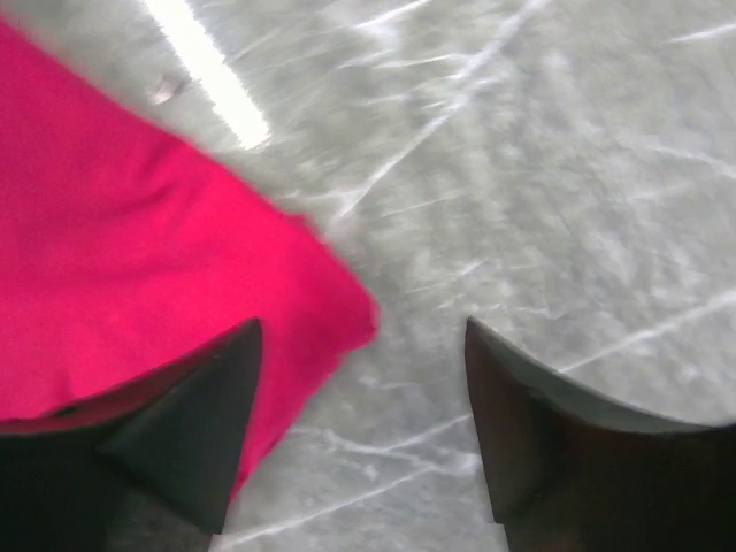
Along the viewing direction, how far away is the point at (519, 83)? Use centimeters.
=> roughly 21.6 centimeters
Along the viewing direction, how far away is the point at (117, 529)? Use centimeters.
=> roughly 7.1 centimeters
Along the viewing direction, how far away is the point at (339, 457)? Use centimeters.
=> roughly 22.7 centimeters
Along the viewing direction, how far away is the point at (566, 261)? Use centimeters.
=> roughly 23.6 centimeters
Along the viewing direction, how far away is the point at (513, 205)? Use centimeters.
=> roughly 22.5 centimeters
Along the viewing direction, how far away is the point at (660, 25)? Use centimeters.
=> roughly 22.6 centimeters
